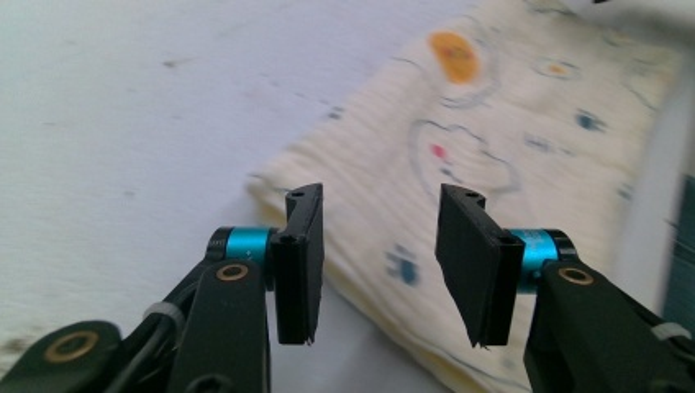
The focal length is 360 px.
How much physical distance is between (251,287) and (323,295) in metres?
0.062

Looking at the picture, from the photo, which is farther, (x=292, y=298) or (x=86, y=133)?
(x=86, y=133)

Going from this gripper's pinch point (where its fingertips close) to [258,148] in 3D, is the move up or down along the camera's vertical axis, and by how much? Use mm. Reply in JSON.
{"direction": "up", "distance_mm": 30}

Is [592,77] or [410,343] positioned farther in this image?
[592,77]

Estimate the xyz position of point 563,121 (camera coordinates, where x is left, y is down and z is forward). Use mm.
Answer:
(-130, -45, 213)

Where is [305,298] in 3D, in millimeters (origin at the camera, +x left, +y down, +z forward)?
(9, 22, 75)

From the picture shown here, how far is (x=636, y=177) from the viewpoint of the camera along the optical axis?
193 millimetres

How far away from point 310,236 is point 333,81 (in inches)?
5.85

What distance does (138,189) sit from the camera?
148 mm

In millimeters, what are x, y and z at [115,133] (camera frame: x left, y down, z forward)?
(107, -29, 163)

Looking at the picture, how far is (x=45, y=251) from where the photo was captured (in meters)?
0.127

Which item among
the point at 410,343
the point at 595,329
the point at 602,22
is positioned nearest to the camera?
the point at 595,329

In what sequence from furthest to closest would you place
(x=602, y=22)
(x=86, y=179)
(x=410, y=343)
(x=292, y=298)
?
1. (x=602, y=22)
2. (x=86, y=179)
3. (x=410, y=343)
4. (x=292, y=298)

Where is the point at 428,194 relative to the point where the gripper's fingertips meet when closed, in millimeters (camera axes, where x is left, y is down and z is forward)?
(-27, -9, 49)

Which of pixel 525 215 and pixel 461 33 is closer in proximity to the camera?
pixel 525 215

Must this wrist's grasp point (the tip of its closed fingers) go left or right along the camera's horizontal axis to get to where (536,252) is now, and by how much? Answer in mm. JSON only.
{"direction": "right", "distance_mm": 31}

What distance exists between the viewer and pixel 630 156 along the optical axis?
20.3cm

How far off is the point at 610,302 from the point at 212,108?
0.581 ft

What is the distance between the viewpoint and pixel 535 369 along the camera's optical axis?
0.069 m

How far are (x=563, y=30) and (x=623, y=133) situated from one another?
4.57 inches

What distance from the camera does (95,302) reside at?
119 millimetres

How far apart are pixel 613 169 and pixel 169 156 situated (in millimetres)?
230

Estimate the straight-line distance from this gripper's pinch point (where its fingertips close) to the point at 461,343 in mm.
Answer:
48

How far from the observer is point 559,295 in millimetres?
63

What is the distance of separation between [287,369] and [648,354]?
0.096 metres

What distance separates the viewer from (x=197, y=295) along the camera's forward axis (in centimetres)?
6.2

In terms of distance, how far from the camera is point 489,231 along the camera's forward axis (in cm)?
7.7
